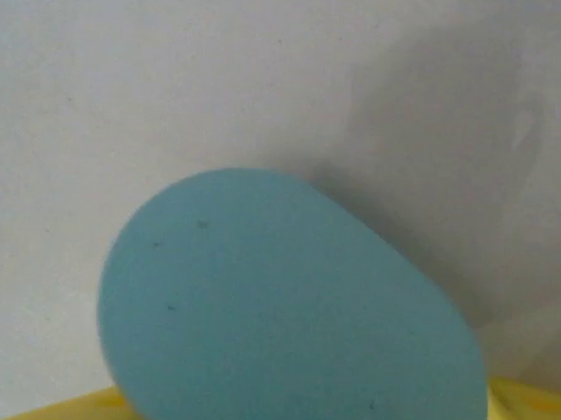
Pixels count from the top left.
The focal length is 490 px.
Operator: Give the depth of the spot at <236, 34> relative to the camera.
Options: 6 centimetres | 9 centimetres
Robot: 9 centimetres
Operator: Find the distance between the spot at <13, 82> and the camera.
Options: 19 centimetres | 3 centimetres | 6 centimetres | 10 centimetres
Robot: 10 centimetres
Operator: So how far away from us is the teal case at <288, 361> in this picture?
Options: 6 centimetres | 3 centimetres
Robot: 6 centimetres
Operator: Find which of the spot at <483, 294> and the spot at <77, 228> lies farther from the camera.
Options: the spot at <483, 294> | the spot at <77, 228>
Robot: the spot at <77, 228>
